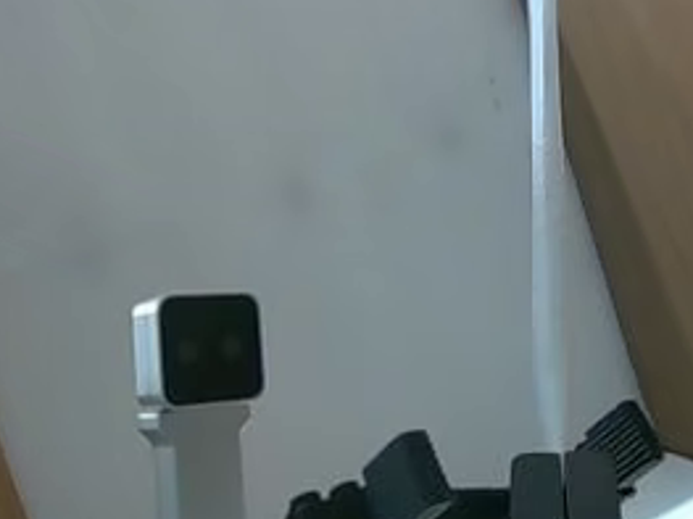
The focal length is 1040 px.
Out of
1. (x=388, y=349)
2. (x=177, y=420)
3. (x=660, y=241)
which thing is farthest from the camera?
(x=388, y=349)

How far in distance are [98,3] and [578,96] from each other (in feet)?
1.369

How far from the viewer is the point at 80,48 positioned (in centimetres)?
88.5

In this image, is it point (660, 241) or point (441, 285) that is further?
point (441, 285)

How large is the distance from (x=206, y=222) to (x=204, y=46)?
15.1 centimetres

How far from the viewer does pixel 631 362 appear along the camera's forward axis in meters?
0.995

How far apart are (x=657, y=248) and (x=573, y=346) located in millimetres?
156

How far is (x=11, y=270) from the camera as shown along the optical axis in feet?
2.886

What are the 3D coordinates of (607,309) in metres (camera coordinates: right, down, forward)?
(0.256, 0.049, 0.994)

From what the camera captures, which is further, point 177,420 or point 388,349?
point 388,349

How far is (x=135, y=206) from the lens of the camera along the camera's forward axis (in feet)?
2.947

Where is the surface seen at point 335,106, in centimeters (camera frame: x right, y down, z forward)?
(-0.7, -13.6, 93.2)

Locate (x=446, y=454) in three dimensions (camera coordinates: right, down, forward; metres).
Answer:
(0.095, 0.181, 0.962)

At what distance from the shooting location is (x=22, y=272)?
0.881 metres

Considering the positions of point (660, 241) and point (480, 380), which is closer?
point (660, 241)

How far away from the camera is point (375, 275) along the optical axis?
94.3cm

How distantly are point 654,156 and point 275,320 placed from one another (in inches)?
13.99

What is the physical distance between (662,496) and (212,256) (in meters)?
0.442

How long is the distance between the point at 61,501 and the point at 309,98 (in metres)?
0.397

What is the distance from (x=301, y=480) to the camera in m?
0.934

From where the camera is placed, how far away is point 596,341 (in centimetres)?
99.3

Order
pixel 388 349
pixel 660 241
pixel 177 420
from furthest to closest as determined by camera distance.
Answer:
1. pixel 388 349
2. pixel 660 241
3. pixel 177 420

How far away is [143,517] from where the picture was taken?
35.67 inches
